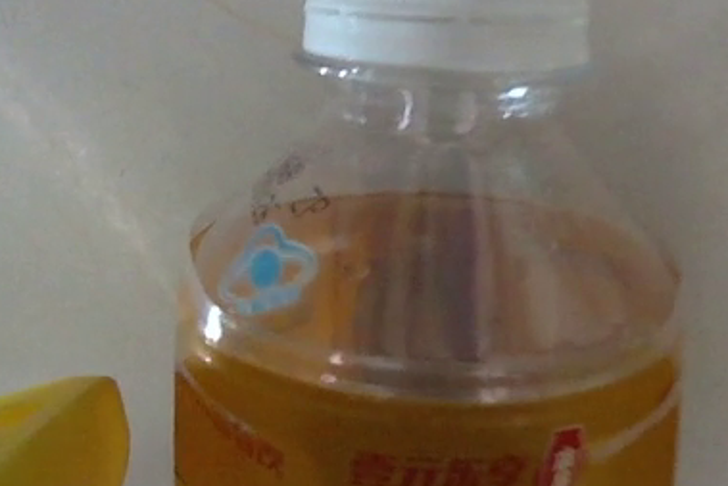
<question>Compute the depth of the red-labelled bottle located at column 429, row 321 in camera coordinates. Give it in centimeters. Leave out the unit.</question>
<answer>7.2</answer>
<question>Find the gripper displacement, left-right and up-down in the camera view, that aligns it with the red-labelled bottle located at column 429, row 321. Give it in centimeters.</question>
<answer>0.1 to the left; 2.5 up</answer>
